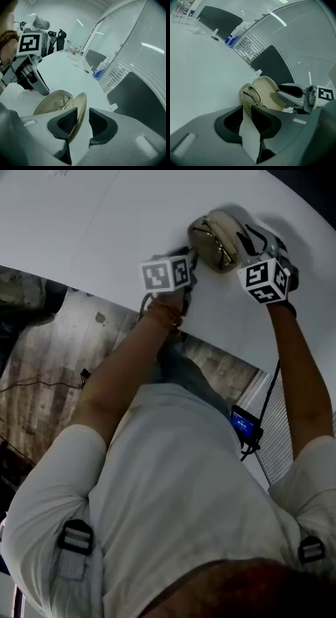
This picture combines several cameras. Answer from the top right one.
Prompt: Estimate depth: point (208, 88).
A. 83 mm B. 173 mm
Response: A. 83 mm

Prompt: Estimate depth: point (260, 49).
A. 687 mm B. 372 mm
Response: B. 372 mm

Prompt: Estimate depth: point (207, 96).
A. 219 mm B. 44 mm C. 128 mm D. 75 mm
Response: D. 75 mm

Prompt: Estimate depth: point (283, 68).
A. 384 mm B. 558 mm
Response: A. 384 mm

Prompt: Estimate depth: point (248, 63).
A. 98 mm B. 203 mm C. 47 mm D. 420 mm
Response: D. 420 mm

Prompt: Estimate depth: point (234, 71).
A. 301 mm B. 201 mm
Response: B. 201 mm

